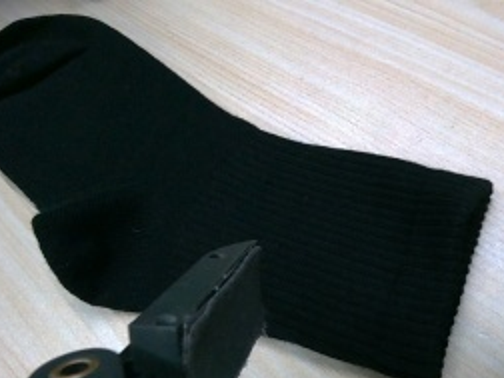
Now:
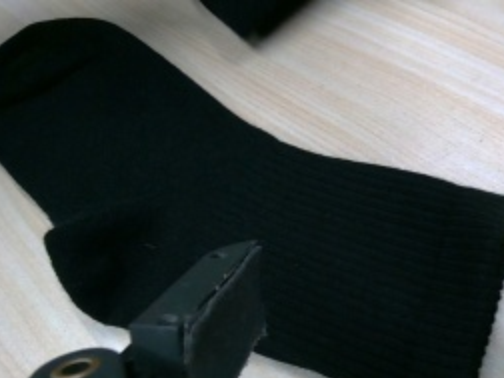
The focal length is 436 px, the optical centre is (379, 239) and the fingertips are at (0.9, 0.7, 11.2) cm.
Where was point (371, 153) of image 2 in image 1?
[347, 140]
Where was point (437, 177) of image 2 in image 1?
[409, 161]
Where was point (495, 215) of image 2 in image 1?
[463, 194]
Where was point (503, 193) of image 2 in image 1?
[471, 174]
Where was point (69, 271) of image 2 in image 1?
[56, 253]
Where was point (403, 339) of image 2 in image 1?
[376, 310]
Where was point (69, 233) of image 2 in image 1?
[55, 217]
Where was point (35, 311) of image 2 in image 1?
[22, 295]
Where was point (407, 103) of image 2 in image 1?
[382, 93]
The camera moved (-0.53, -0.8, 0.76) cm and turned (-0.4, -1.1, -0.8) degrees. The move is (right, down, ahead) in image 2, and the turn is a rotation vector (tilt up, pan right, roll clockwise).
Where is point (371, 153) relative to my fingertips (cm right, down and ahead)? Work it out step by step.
Same point in image 1: (347, 140)
Lens distortion: small
Without the rotation = (347, 140) rotated by (0.4, 1.1, 0.8) degrees = (357, 137)
Disparity in y = 137 - 153 = -16 px
Pixels from centre = 137 - 239 = -102 px
Depth = (focal length * move down - pixels from centre * move ahead) / disparity = (436 * (-0.8) - (-102) * 0.76) / (-16) = (-348.8 - (-77.52)) / (-16) = -271.28 / (-16) = 17.0 cm
Right of the camera = (x - centre x) * depth / focal length = (371 - 379) * 17.0 / 436 = -0.3 cm
Down from the camera = (y - centre y) * depth / focal length = (153 - 239) * 17.0 / 436 = -3.4 cm
Offset = (right, down, depth) - fingertips = (-0.3, -3.4, 17.0) - (0.9, 0.7, 11.2) = (-1.2, -4.1, 5.8) cm
Between the fingers? no
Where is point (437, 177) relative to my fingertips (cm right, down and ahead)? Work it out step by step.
Same point in image 1: (409, 161)
Lens distortion: small
Without the rotation = (409, 161) rotated by (0.4, 1.1, 0.8) degrees = (419, 158)
Disparity in y = 158 - 177 = -19 px
Pixels from centre = 158 - 239 = -81 px
Depth = (focal length * move down - pixels from centre * move ahead) / disparity = (436 * (-0.8) - (-81) * 0.76) / (-19) = (-348.8 - (-61.56)) / (-19) = -287.24 / (-19) = 15.1 cm
Right of the camera = (x - centre x) * depth / focal length = (437 - 379) * 15.1 / 436 = 2.0 cm
Down from the camera = (y - centre y) * depth / focal length = (177 - 239) * 15.1 / 436 = -2.1 cm
Offset = (right, down, depth) - fingertips = (2.0, -2.1, 15.1) - (0.9, 0.7, 11.2) = (1.1, -2.8, 3.9) cm
Between the fingers? no
